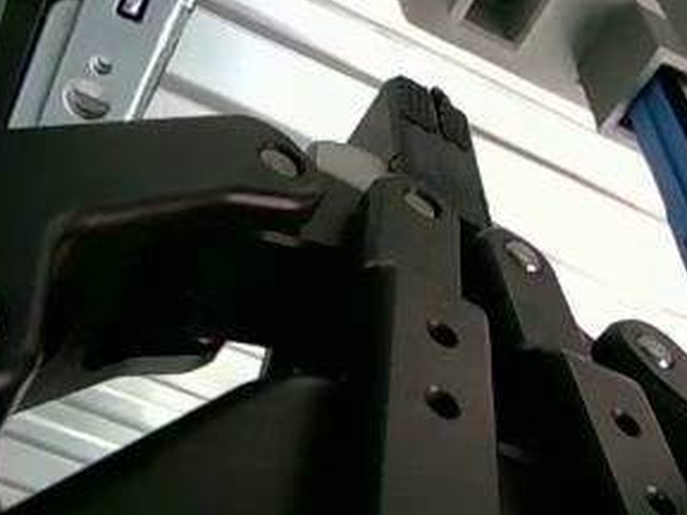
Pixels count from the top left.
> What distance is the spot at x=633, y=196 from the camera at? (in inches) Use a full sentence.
The distance from the camera to the spot at x=633, y=196 is 16.0 inches.
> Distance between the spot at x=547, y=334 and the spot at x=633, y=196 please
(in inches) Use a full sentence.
The actual distance between the spot at x=547, y=334 and the spot at x=633, y=196 is close to 12.3 inches.
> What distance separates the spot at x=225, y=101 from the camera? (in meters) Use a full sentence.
The camera is separated from the spot at x=225, y=101 by 0.387 meters.
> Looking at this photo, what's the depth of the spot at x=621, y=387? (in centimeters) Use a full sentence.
In this image, the depth of the spot at x=621, y=387 is roughly 10.3 centimeters.
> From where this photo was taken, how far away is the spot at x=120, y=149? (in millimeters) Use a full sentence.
The estimated depth of the spot at x=120, y=149 from the camera is 102 millimeters.
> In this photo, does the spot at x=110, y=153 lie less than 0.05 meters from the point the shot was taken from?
No
